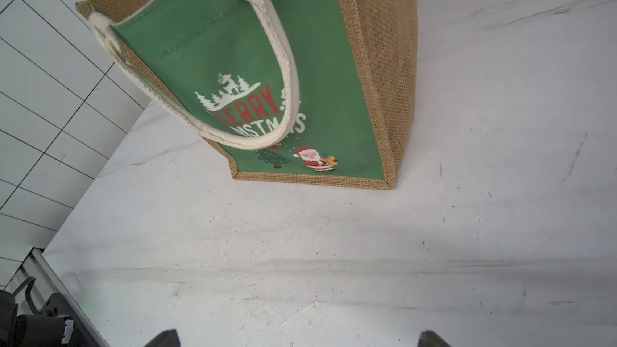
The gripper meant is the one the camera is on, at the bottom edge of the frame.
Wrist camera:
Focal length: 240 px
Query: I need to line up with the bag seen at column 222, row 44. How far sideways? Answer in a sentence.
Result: I need to move sideways to line up with the bag seen at column 222, row 44, and the move is 6.1 cm left.
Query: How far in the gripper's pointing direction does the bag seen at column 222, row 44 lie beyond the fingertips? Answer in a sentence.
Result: To be level with the bag seen at column 222, row 44, the gripper must still advance 16.2 cm.
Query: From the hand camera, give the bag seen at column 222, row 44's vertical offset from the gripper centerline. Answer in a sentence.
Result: To bring the jaws onto the bag seen at column 222, row 44 vertically in the wrist view, the gripper should travel 10.8 cm up.
